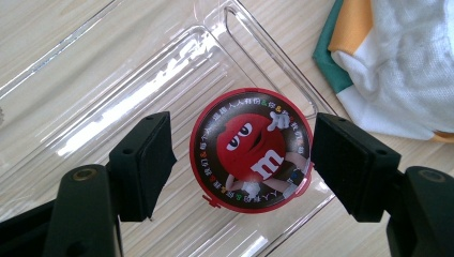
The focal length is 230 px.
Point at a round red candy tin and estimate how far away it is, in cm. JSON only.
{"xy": [251, 136], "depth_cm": 11.8}
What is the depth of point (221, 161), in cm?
11.7
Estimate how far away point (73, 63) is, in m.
0.202
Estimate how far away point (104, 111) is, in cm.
20.0
